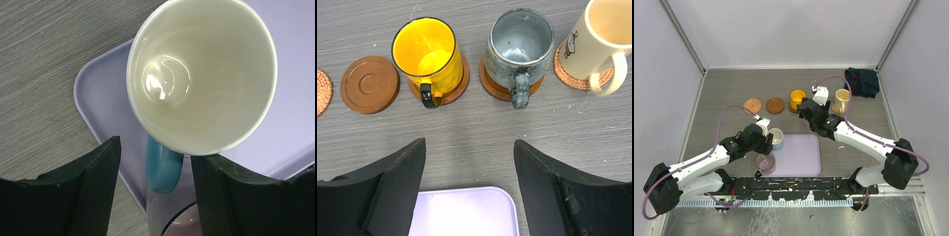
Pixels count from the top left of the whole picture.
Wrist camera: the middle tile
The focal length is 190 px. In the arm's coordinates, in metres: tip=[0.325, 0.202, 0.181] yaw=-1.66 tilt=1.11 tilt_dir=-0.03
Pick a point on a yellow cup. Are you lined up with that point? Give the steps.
Yellow cup: at (427, 54)
Spot straight below the gripper: (483, 155)
Gap right in the image ~ -0.090 m
Gap up in the image ~ 0.169 m
Image right, in the arm's axes = (cos(yaw), sin(yaw)) = (cos(-1.66), sin(-1.66)) = (-0.089, -0.996)
Image up, in the arm's axes = (-sin(yaw), cos(yaw)) = (0.996, -0.089)
Move = gap right * image right + gap up * image up = -0.090 * (-0.089, -0.996) + 0.169 * (0.996, -0.089) = (0.176, 0.075) m
New position = tip + move = (0.325, 0.202) + (0.176, 0.075) = (0.501, 0.277) m
Distance to move = sqrt(0.176**2 + 0.075**2) = 0.191 m
Lined up (within 0.02 m)? 0.191 >= 0.02, so no
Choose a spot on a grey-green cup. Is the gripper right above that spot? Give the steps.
Grey-green cup: at (518, 46)
Spot straight below the gripper: (483, 155)
Gap right in the image ~ 0.063 m
Gap up in the image ~ 0.171 m
Image right, in the arm's axes = (cos(yaw), sin(yaw)) = (cos(-1.66), sin(-1.66)) = (-0.089, -0.996)
Image up, in the arm's axes = (-sin(yaw), cos(yaw)) = (0.996, -0.089)
Move = gap right * image right + gap up * image up = 0.063 * (-0.089, -0.996) + 0.171 * (0.996, -0.089) = (0.165, -0.078) m
New position = tip + move = (0.325, 0.202) + (0.165, -0.078) = (0.490, 0.124) m
Distance to move = sqrt(0.165**2 + (-0.078)**2) = 0.183 m
Lined up (within 0.02 m)? 0.183 >= 0.02, so no
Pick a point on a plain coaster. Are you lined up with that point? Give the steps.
Plain coaster: at (369, 85)
Spot straight below the gripper: (483, 155)
Gap right in the image ~ -0.203 m
Gap up in the image ~ 0.125 m
Image right, in the arm's axes = (cos(yaw), sin(yaw)) = (cos(-1.66), sin(-1.66)) = (-0.089, -0.996)
Image up, in the arm's axes = (-sin(yaw), cos(yaw)) = (0.996, -0.089)
Move = gap right * image right + gap up * image up = -0.203 * (-0.089, -0.996) + 0.125 * (0.996, -0.089) = (0.143, 0.191) m
New position = tip + move = (0.325, 0.202) + (0.143, 0.191) = (0.468, 0.393) m
Distance to move = sqrt(0.143**2 + 0.191**2) = 0.239 m
Lined up (within 0.02 m)? 0.239 >= 0.02, so no
